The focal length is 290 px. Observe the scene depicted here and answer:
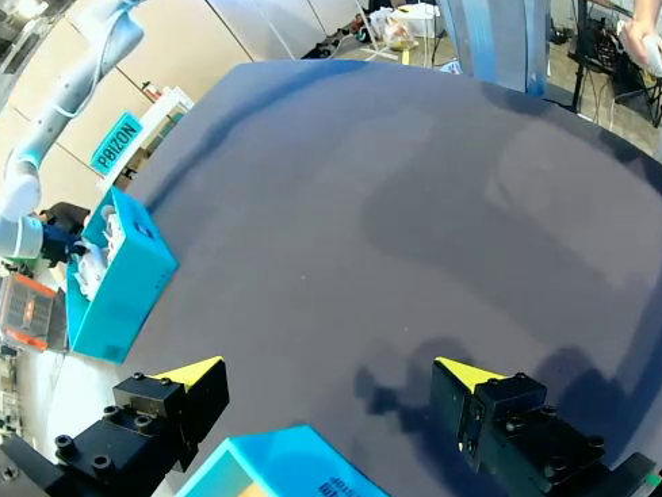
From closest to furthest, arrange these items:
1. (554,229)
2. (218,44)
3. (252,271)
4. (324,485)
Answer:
(324,485)
(554,229)
(252,271)
(218,44)

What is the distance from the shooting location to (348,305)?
35.8 cm

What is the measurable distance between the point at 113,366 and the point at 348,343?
617 millimetres

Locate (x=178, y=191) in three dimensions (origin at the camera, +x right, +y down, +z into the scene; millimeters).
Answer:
(-404, -152, 671)

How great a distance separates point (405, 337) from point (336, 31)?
2.938 metres

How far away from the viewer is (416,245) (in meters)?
0.355

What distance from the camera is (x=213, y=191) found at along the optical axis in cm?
59.2

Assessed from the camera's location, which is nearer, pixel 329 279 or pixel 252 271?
pixel 329 279

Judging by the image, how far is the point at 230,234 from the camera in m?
0.504

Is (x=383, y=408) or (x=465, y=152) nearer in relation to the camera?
(x=383, y=408)

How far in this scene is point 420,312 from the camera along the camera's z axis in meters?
0.318

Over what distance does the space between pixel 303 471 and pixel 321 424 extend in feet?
0.312

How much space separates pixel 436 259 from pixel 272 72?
2.549 ft

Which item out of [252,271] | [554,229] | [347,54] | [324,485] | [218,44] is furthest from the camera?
[347,54]

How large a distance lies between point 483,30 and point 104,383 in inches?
53.55

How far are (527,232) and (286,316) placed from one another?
0.342m

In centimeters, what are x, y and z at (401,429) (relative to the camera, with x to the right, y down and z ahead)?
(7.9, 20.2, 26.6)

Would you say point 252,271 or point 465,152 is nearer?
point 465,152

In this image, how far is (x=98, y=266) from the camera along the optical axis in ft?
1.813

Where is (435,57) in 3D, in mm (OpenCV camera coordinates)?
(781, -1440, 1701)

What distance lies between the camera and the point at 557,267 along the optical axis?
0.266 m

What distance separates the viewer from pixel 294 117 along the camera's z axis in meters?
0.589

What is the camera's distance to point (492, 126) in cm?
38.1
